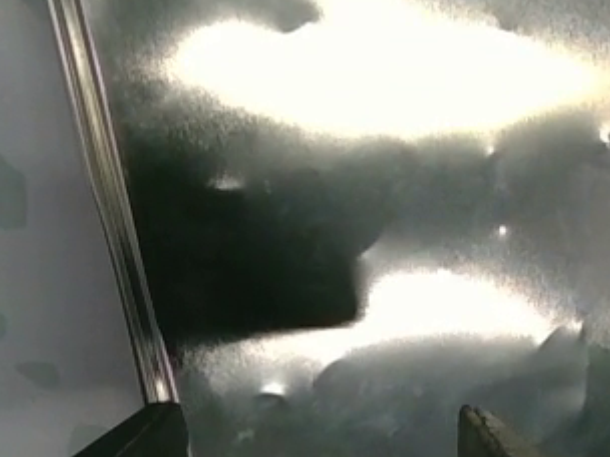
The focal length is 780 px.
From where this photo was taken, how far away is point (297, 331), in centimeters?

16.6

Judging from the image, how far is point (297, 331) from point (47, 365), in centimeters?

5.0

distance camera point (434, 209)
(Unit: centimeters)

16.6

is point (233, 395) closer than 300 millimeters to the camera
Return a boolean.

true

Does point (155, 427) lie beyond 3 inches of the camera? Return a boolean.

true

